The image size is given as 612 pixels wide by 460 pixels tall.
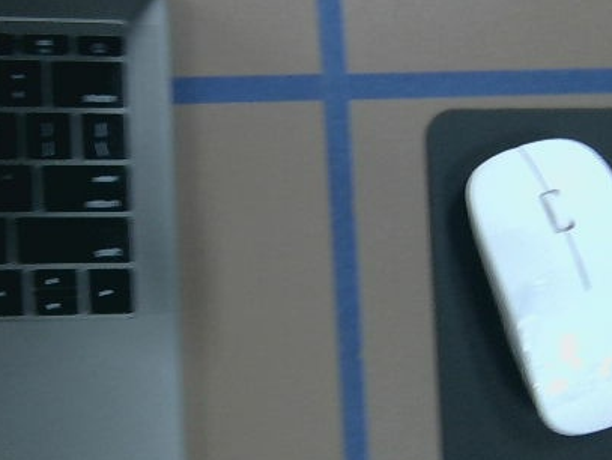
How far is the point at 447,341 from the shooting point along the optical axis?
278 millimetres

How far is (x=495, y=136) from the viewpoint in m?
0.282

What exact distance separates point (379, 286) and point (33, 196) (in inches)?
5.25

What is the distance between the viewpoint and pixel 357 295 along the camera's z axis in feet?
0.893

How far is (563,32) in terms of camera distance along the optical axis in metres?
0.288

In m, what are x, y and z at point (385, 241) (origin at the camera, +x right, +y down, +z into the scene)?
(0.031, 0.005, 0.274)

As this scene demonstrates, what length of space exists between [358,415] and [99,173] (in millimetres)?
135

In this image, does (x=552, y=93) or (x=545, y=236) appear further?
(x=552, y=93)

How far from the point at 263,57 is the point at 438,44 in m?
0.068

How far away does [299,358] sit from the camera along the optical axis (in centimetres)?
26.8

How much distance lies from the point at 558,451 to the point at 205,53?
21.0cm

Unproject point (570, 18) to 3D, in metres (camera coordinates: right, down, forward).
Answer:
(0.104, -0.083, 0.288)

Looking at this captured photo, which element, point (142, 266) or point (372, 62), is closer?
point (142, 266)

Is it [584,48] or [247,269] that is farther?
[584,48]

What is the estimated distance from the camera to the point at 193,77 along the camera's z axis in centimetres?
26.3

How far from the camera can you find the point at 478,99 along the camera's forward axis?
0.281 metres

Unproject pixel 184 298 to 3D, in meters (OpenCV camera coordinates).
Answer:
(-0.046, 0.026, 0.261)

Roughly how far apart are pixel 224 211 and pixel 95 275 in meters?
0.054

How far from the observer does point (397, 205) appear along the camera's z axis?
27.5 cm

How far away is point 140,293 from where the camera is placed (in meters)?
0.250

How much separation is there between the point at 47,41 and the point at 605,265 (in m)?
0.219
